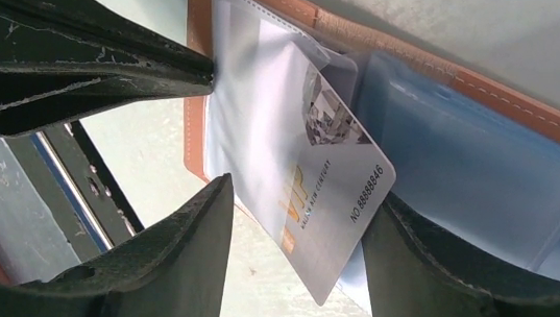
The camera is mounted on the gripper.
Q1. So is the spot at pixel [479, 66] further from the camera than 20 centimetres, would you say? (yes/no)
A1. no

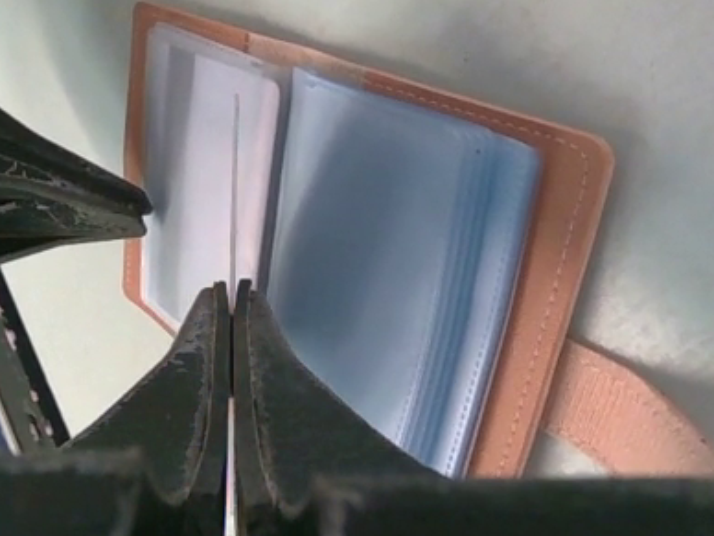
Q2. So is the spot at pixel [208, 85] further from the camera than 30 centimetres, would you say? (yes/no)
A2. no

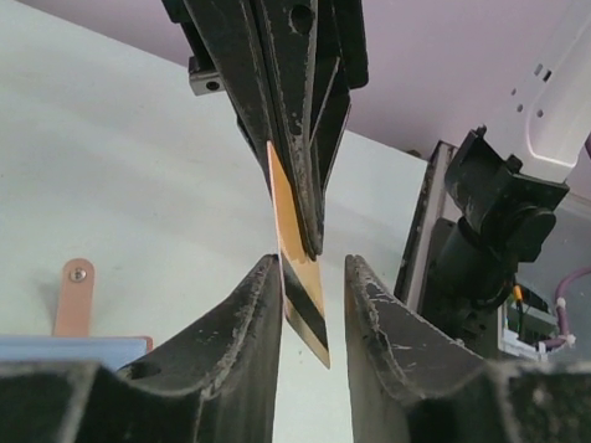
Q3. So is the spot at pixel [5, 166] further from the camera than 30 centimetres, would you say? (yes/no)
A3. yes

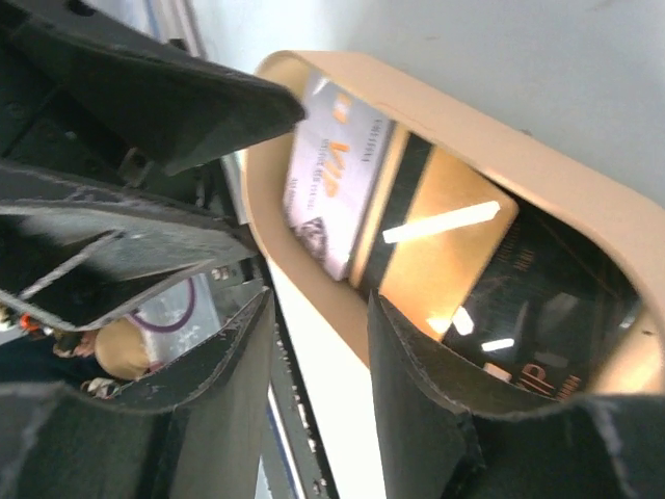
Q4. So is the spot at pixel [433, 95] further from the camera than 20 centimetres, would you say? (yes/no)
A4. no

